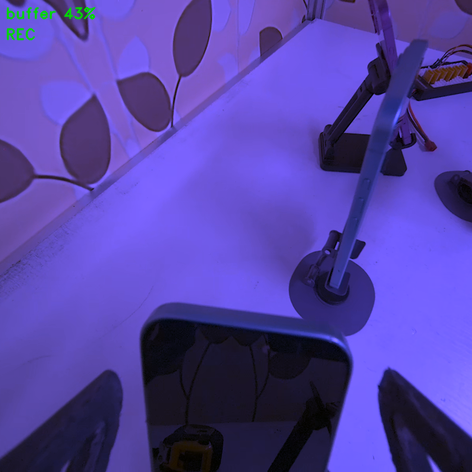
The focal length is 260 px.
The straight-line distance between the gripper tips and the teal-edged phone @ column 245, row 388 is 6 mm.
